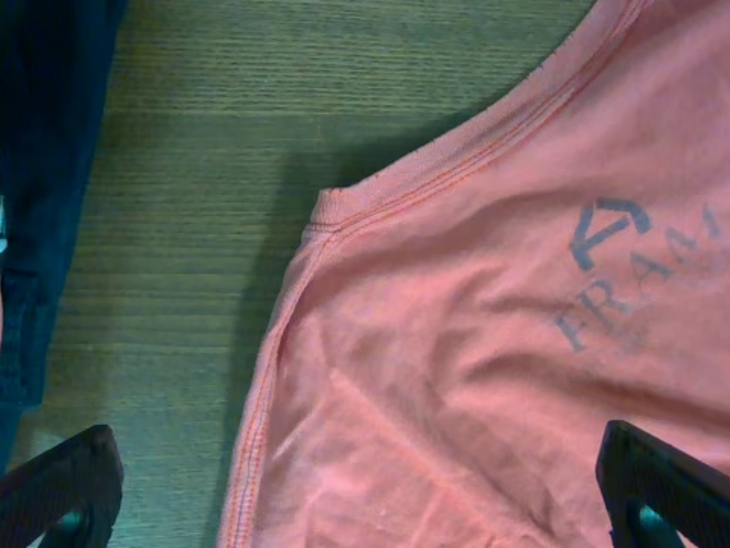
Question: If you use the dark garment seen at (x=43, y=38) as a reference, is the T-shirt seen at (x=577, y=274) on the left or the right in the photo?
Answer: Right.

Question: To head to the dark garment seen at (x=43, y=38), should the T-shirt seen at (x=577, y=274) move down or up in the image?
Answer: Up.

